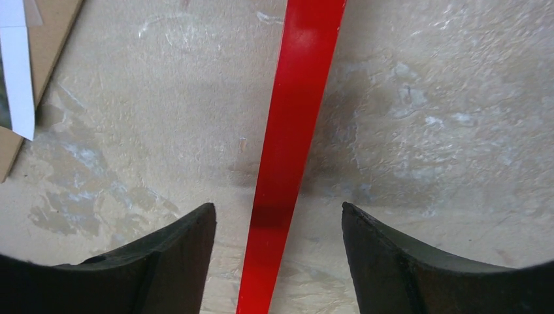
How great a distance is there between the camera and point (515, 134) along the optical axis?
0.127 m

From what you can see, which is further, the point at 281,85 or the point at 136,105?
the point at 136,105

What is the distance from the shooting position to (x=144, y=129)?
0.521 feet

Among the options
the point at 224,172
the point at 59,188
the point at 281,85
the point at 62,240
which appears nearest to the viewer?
the point at 281,85

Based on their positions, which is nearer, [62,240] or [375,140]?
[375,140]

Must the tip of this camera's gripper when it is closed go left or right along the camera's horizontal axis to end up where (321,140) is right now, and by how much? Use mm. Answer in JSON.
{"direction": "right", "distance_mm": 22}

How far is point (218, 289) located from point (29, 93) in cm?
17.0

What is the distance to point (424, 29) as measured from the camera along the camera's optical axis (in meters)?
0.115

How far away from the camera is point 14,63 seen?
0.149 meters

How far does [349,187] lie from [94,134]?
5.93 inches

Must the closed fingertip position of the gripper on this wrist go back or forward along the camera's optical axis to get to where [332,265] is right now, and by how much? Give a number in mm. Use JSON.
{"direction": "forward", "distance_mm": 32}

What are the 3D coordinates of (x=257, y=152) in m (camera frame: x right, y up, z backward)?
(-0.014, 0.005, -0.153)

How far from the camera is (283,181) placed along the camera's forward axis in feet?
0.428

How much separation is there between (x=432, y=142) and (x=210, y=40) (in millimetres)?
115

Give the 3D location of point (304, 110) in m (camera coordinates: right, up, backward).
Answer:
(0.009, 0.020, -0.115)

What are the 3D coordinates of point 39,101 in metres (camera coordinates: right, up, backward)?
(-0.138, 0.034, -0.159)

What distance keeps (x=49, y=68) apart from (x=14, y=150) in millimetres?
70

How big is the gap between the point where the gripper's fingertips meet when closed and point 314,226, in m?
0.031

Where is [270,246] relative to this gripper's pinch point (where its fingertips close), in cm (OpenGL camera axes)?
(-0.5, -2.0, -0.5)

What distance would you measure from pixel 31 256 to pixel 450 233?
12.20 inches

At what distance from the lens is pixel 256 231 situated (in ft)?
0.488

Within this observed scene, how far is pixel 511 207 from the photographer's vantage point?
0.467 ft

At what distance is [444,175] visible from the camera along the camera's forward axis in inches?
5.54

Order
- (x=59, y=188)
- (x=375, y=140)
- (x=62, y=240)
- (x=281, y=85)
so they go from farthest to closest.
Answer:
(x=62, y=240) → (x=59, y=188) → (x=375, y=140) → (x=281, y=85)

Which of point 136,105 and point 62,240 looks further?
point 62,240

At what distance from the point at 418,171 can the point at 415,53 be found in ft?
0.186

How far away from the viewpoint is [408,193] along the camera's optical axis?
5.85 inches
